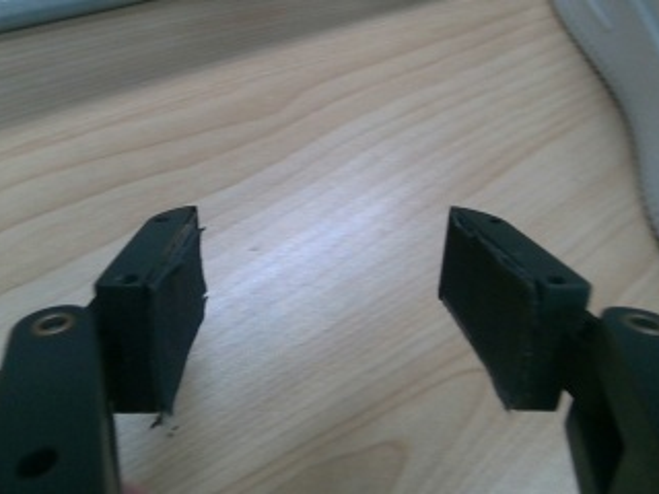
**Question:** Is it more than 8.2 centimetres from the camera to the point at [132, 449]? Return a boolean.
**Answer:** true

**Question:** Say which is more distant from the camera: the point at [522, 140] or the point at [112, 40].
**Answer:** point at [522, 140]

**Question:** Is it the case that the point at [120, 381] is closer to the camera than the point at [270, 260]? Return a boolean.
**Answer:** true

